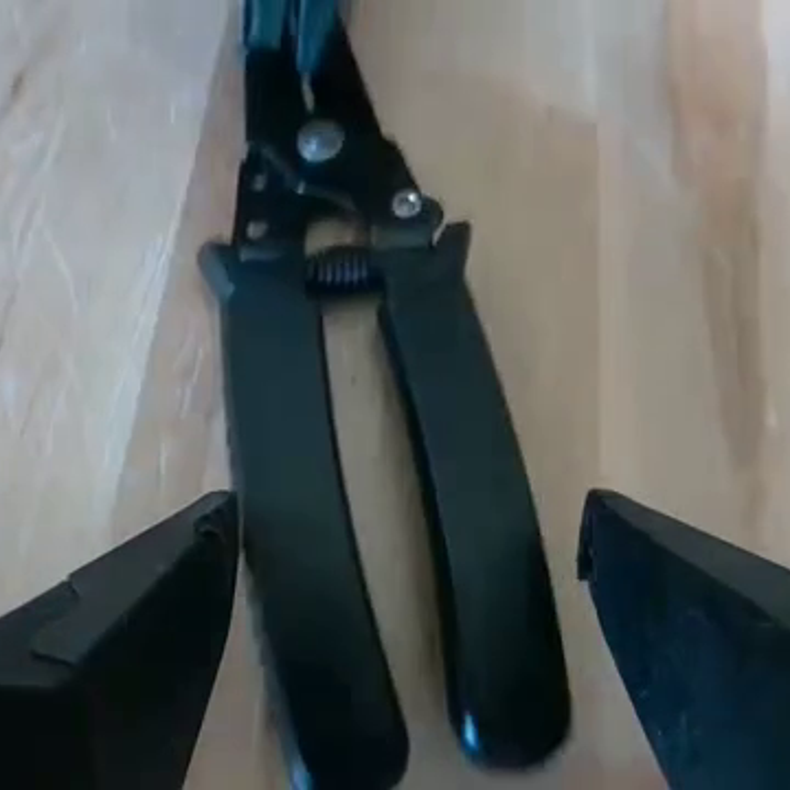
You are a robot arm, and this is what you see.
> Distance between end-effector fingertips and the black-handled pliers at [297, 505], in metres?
My estimate: 0.020 m.
